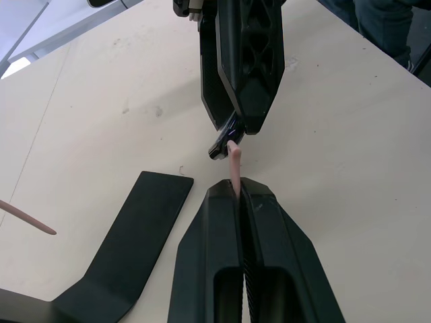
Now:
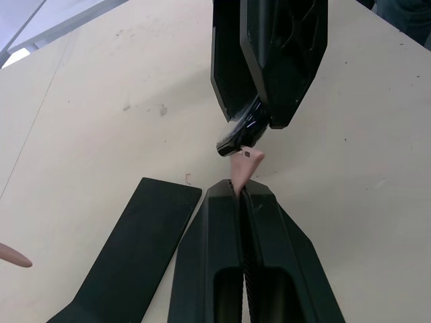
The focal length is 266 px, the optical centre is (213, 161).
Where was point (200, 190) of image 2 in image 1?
[192, 179]
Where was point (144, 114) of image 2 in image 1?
[141, 116]
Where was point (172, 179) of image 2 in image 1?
[167, 171]
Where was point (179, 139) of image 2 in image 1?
[173, 137]
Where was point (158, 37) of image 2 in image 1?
[153, 45]
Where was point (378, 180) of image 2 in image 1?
[340, 163]
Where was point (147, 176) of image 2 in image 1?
[145, 170]
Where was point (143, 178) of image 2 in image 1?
[142, 172]
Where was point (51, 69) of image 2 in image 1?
[52, 77]
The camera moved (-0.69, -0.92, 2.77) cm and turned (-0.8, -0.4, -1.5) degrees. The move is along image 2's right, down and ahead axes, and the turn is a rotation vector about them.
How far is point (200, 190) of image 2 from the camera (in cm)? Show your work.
Same point in image 1: (192, 179)
Lens distortion: small
Without the rotation = (192, 179) rotated by (0.8, 0.4, 1.5) degrees = (193, 175)
Disparity in y = 175 − 190 = -15 px
Pixels from centre = 175 − 161 = 14 px
Depth = (focal length × move down − pixels from centre × move ahead) / disparity = (266 × (-0.92) − 14 × 2.77) / (-15) = (-244.72 − 38.78) / (-15) = -283.5 / (-15) = 18.9 cm
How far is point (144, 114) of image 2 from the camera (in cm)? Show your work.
Same point in image 1: (141, 116)
Lens distortion: small
Without the rotation = (141, 116) rotated by (0.8, 0.4, 1.5) degrees = (144, 110)
Disparity in y = 110 − 114 = -4 px, too small to triangulate
Depth by eye ≈ 28.2 cm
